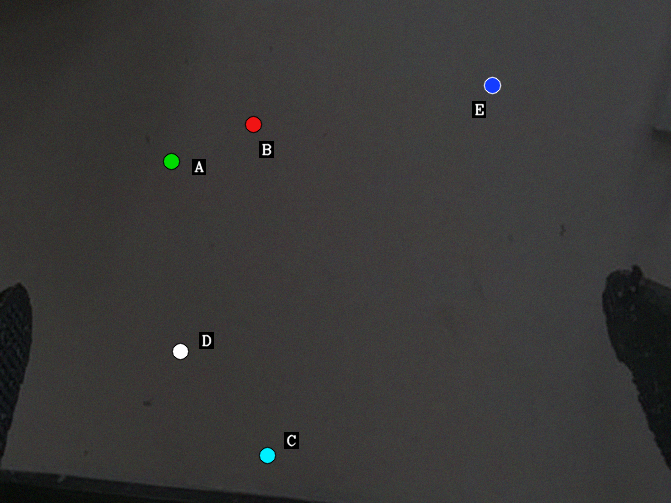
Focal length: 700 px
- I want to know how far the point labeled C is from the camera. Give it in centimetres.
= 51.6
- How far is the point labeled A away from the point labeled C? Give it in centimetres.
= 18.3
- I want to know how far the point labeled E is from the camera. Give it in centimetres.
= 43.5
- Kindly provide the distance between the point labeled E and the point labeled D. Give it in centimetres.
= 24.5
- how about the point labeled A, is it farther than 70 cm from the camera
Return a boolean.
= false
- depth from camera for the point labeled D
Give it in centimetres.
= 48.4
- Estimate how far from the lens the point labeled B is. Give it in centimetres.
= 43.4
